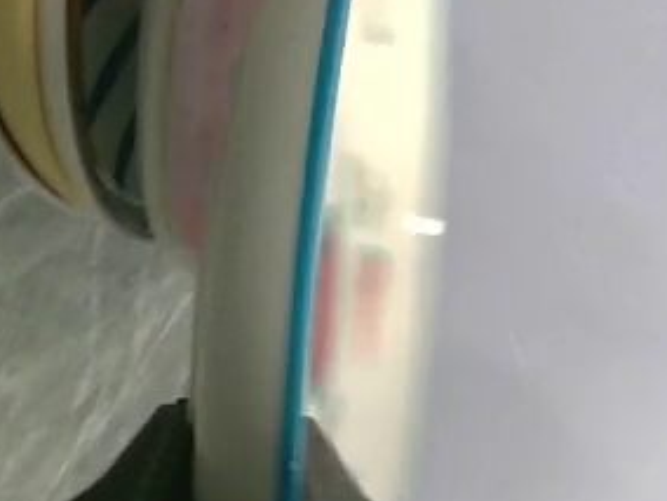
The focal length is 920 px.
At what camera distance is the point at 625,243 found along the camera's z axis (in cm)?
47.5

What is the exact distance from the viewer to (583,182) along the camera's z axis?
1.555 ft

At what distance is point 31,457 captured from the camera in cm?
33.9

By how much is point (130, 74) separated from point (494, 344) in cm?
38.0

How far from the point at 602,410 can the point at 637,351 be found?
0.039 meters

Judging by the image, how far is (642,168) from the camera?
46.3 cm

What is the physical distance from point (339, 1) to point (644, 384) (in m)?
0.416

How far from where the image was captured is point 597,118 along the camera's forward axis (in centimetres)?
46.5

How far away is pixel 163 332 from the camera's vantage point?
408mm

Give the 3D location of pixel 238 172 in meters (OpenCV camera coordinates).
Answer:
(-0.012, -0.009, 0.112)

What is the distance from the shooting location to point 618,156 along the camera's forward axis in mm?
466

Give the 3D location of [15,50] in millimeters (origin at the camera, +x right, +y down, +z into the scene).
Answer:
(-53, -33, 152)

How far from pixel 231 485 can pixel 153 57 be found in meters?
0.076

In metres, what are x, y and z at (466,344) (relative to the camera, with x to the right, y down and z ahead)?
(0.074, 0.053, 0.517)

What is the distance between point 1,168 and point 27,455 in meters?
0.130

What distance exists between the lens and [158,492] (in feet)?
0.347

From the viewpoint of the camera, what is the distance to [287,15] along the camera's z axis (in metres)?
0.117

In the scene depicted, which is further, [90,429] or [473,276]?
[473,276]

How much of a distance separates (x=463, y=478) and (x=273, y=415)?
17.84 inches
